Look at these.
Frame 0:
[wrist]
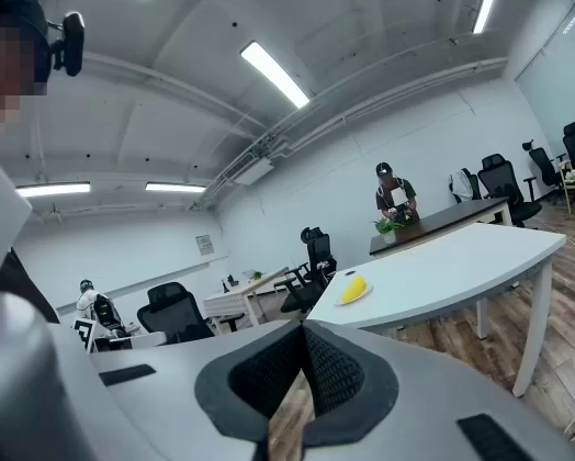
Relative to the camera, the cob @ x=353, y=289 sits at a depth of 2ft.
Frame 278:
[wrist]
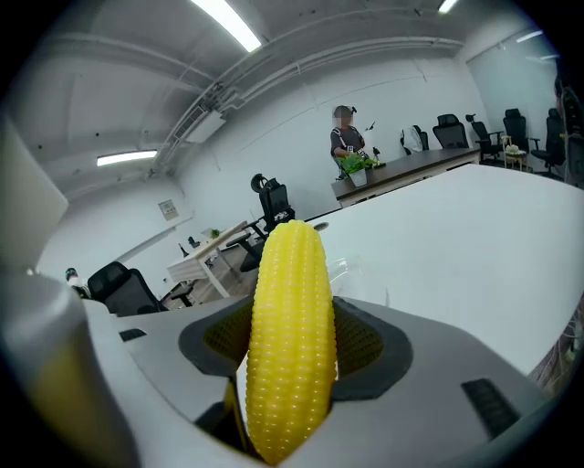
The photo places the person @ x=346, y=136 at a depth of 5ft.
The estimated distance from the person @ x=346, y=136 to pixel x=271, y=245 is 7ft.
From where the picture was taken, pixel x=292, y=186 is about 10ft away.
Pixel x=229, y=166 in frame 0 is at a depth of 11ft.
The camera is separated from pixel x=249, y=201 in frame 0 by 15ft.
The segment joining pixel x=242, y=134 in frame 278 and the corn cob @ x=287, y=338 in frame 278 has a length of 12ft.
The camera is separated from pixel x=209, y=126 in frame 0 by 9ft.
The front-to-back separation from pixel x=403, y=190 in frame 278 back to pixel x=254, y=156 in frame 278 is 8ft.
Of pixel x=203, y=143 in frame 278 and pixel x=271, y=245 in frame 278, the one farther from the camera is pixel x=203, y=143 in frame 278.
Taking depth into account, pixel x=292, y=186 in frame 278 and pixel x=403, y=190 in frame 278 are 9ft apart.
